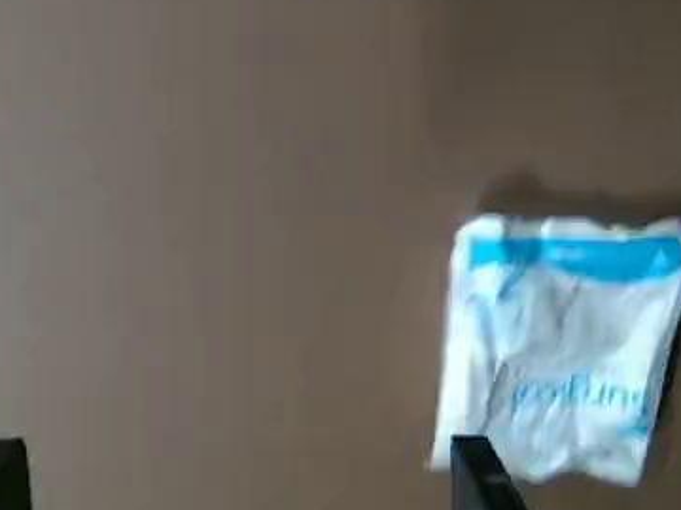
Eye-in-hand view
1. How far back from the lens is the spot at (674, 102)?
It's about 10.7 inches away.
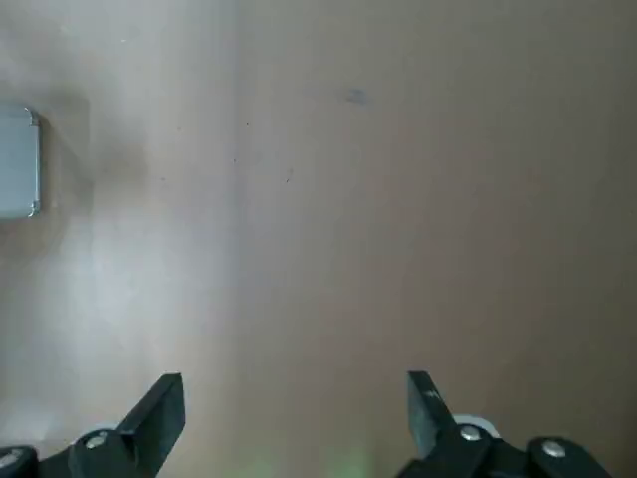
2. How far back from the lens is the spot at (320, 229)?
It's about 23.1 inches away.
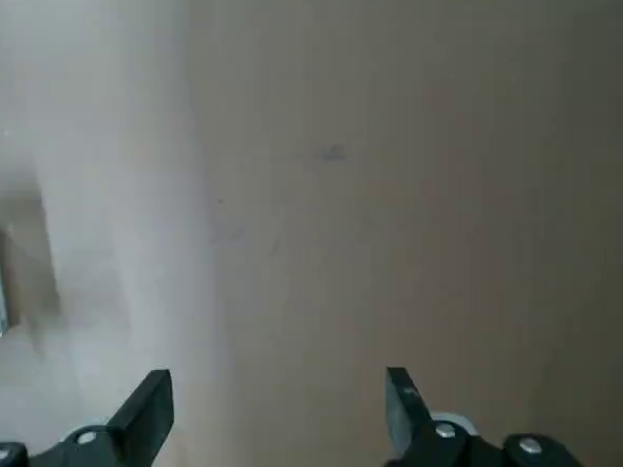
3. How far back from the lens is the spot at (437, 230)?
It's about 21.6 inches away.
